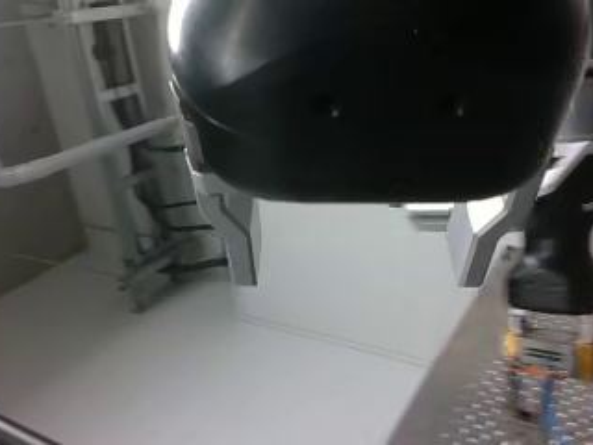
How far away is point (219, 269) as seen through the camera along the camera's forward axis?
2.348 meters

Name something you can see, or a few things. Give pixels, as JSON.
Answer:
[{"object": "cable", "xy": [551, 412]}]

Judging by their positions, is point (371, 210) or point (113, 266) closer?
point (371, 210)

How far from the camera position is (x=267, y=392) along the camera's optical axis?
1690 millimetres

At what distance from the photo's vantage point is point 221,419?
63.26 inches

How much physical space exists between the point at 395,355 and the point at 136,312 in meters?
1.042

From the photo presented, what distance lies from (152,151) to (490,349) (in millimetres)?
1700

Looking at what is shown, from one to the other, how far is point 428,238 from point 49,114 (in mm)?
1677

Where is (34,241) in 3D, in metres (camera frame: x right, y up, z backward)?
(-1.159, -0.087, -2.537)

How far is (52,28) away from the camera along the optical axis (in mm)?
2158

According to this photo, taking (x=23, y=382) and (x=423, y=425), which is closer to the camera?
(x=423, y=425)

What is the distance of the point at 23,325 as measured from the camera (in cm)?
221.1

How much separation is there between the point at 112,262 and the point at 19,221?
426mm

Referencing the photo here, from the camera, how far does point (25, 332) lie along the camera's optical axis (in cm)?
216.2

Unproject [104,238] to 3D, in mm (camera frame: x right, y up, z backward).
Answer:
(-888, -74, -2643)

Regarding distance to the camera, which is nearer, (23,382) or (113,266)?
(23,382)

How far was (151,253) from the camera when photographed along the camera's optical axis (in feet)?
7.250

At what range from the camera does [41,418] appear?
5.586 feet
